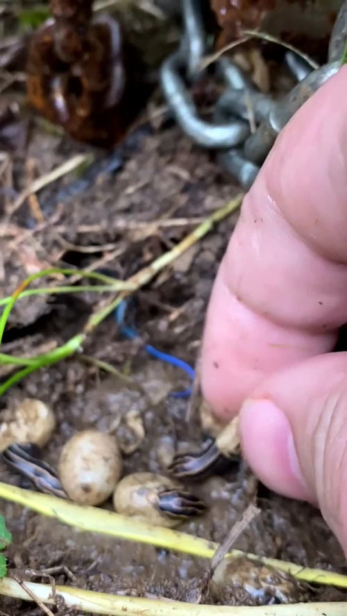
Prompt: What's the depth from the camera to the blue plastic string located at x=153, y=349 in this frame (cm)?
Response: 14.6 cm

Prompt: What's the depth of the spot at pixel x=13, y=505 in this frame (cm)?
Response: 12.6 cm

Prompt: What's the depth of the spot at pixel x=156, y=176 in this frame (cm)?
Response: 15.9 cm

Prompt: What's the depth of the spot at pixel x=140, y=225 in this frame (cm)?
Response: 15.2 cm

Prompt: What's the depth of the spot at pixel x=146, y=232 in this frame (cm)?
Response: 15.2 cm

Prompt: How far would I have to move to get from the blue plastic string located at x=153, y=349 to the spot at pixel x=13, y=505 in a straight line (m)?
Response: 0.033 m

